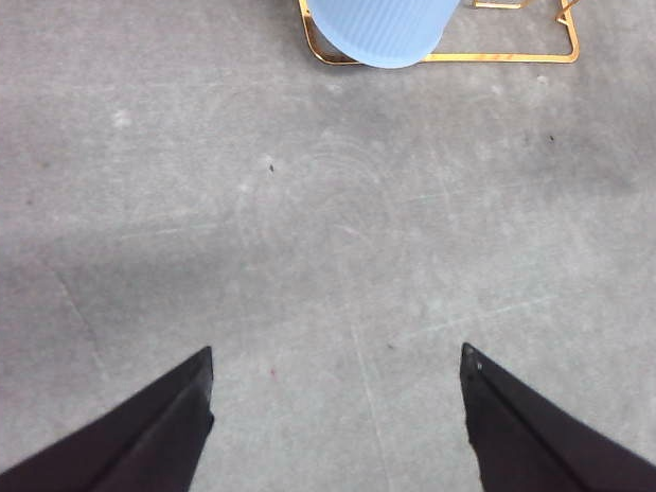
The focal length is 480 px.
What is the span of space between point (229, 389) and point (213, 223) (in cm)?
8.6

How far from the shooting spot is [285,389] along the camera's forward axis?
0.25 metres

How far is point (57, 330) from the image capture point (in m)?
0.22

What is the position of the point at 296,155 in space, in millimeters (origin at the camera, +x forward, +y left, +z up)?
(284, 19, 53)

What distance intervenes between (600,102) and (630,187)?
0.07m

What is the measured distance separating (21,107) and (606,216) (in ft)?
1.25

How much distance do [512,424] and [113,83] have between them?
25.2cm

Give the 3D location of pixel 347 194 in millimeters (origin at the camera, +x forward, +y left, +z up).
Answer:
(289, -12, 31)

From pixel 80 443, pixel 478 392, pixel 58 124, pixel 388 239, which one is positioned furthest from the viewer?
pixel 388 239

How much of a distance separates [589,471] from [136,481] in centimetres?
7.4

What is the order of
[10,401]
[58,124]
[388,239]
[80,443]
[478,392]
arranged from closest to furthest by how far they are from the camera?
[80,443], [478,392], [10,401], [58,124], [388,239]

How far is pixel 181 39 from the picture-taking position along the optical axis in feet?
0.91

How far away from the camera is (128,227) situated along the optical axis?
0.800 feet

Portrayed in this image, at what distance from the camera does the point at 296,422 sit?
249mm

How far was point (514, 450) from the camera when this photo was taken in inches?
3.65

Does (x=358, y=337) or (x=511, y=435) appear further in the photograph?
(x=358, y=337)

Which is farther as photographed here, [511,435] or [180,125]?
[180,125]

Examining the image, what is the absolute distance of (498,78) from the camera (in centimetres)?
35.2

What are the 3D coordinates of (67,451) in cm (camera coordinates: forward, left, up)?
(7.9, 4.2, -3.3)

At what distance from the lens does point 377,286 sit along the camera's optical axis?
0.924ft

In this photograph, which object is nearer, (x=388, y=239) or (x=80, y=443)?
(x=80, y=443)

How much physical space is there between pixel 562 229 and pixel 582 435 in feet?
0.94

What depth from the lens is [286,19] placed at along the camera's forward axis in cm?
30.3
